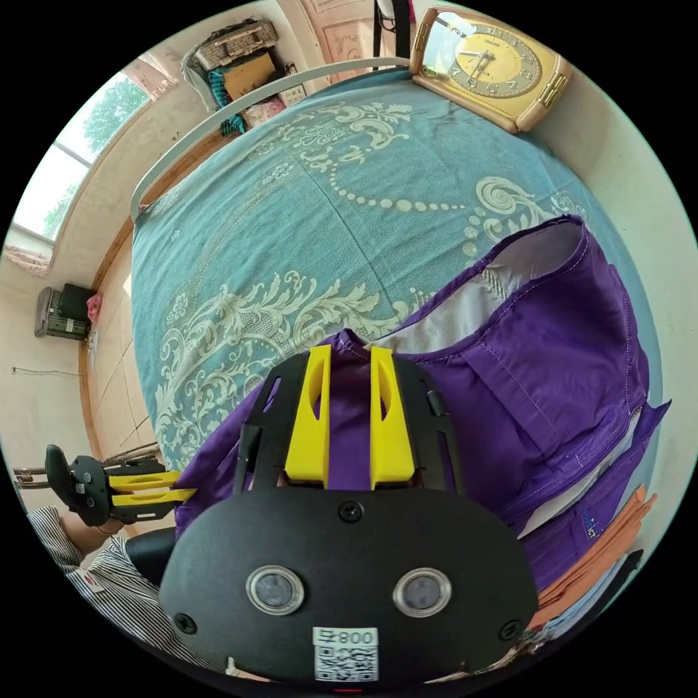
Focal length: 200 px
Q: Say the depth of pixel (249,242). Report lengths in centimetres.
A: Pixel (249,242) sits about 25.2 centimetres away.
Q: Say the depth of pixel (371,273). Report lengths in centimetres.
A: Pixel (371,273) sits about 21.8 centimetres away.
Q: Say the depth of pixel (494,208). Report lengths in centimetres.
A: Pixel (494,208) sits about 19.8 centimetres away.
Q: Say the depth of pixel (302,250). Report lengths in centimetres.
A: Pixel (302,250) sits about 23.7 centimetres away.
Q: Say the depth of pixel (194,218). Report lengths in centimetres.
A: Pixel (194,218) sits about 27.5 centimetres away.
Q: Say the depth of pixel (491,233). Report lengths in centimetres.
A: Pixel (491,233) sits about 19.7 centimetres away.
